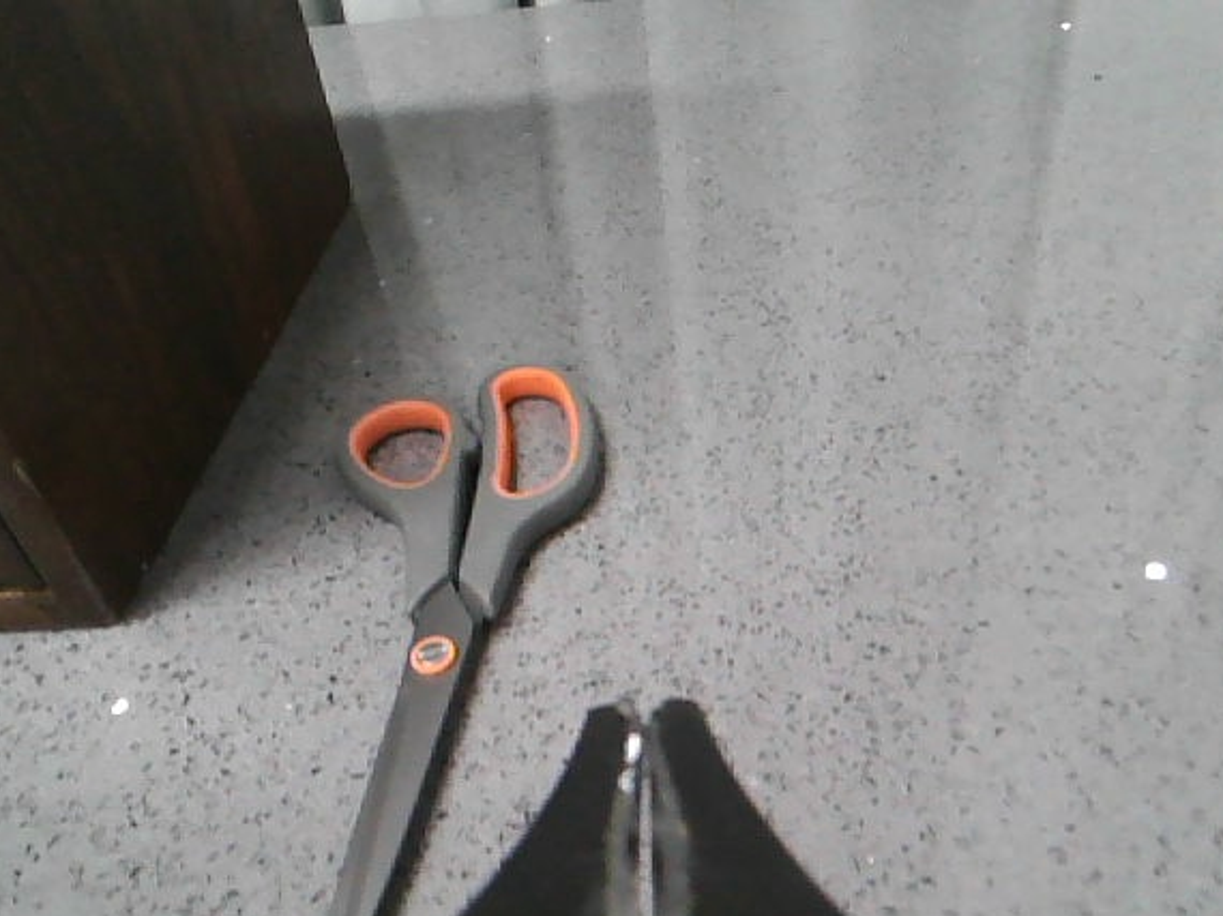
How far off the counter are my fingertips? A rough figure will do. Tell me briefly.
The tool tip's height over the counter is 95 mm.
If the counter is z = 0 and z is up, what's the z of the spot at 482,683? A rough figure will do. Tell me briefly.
The spot at 482,683 is 0 mm above the counter.
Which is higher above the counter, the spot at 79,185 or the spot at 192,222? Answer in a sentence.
Of the spot at 79,185 and the spot at 192,222, the spot at 79,185 is higher.
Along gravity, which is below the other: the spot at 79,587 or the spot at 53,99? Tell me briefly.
The one that's lower is the spot at 79,587.
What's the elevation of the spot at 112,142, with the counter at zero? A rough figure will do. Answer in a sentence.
Relative to the counter, the height of the spot at 112,142 is 97 mm.
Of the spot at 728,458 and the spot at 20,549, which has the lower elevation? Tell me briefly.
The one that's lower is the spot at 728,458.
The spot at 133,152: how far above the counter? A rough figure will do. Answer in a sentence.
Relative to the counter, the height of the spot at 133,152 is 90 mm.
